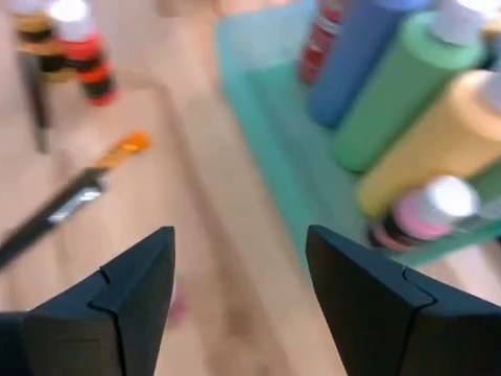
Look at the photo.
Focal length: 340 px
Which direction and how far sideways to align the fingertips with the yellow bottle at (483, 119)?
Answer:
Estimate: 132mm right.
Please say distance from gripper finger tip until the magenta paint bottle at (421, 218).
Answer:
Around 151mm, I'd say.
Would the hand remain short of the small bottle at (439, 47) following a 60mm forward move along its axis?
Answer:
Yes.
Please report the left/right offset of the small bottle at (439, 47) from the gripper.
Answer:
Something like 120mm right.
